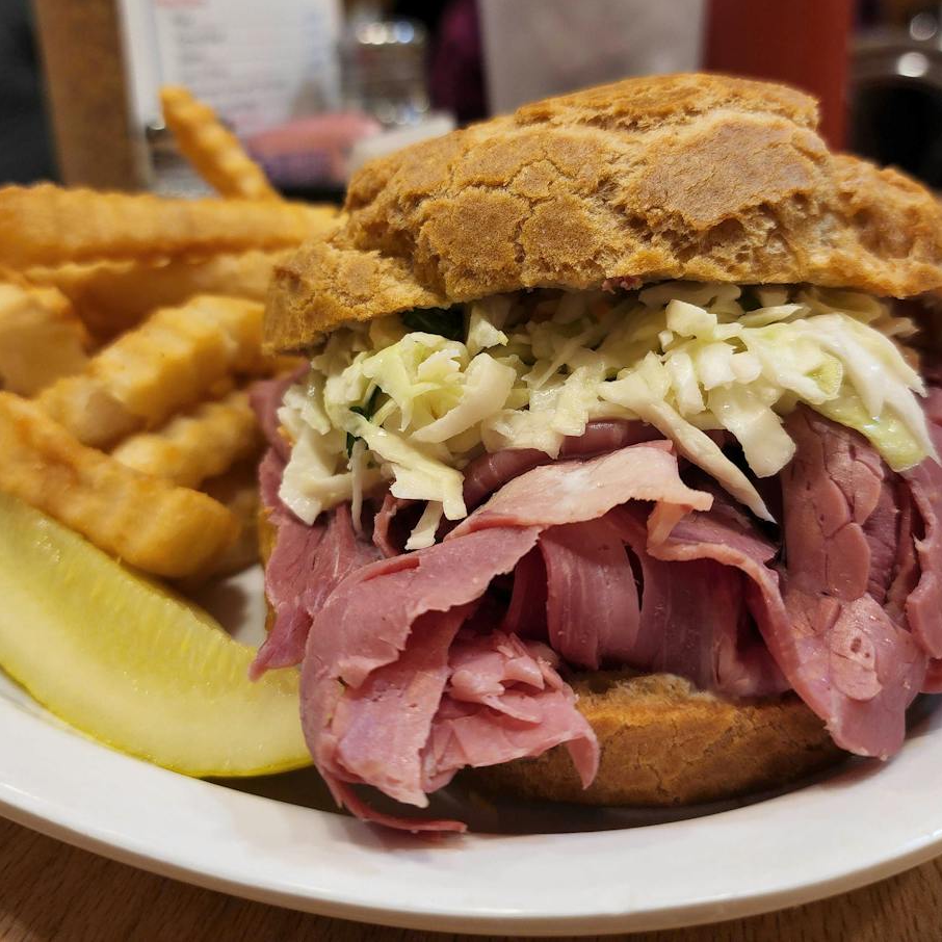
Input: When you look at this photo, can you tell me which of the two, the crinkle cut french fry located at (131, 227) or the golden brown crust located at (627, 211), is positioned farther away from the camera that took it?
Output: For the crinkle cut french fry located at (131, 227) versus the golden brown crust located at (627, 211), the deeper object is the crinkle cut french fry.
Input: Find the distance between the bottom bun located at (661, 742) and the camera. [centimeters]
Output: The bottom bun located at (661, 742) sits 18.2cm from the camera.
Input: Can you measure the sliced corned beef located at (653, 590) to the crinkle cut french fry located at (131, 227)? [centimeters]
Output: A straight line from the sliced corned beef located at (653, 590) to the crinkle cut french fry located at (131, 227) would be 14.1cm long.
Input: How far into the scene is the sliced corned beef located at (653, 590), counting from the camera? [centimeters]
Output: The sliced corned beef located at (653, 590) is at a depth of 19.0cm.
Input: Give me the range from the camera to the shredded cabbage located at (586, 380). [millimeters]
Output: The shredded cabbage located at (586, 380) is at a depth of 201mm.
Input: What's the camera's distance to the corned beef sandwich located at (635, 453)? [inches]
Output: From where the picture was taken, the corned beef sandwich located at (635, 453) is about 7.5in away.
